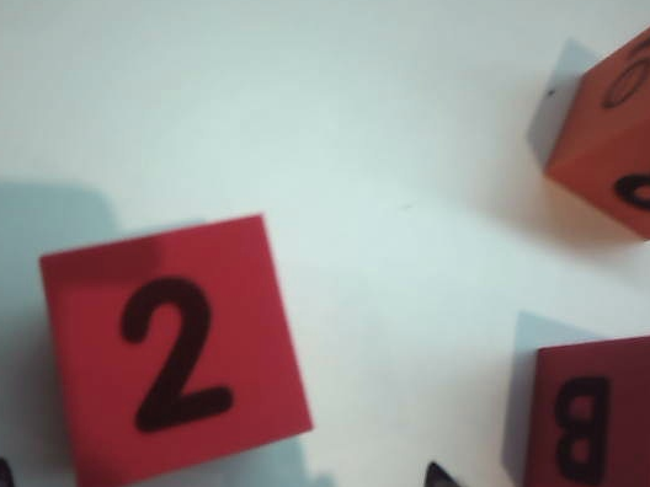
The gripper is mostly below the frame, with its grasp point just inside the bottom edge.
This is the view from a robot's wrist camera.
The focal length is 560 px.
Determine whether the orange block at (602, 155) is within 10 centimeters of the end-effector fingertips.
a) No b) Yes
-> a) No
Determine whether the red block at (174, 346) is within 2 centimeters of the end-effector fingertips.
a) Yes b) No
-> b) No
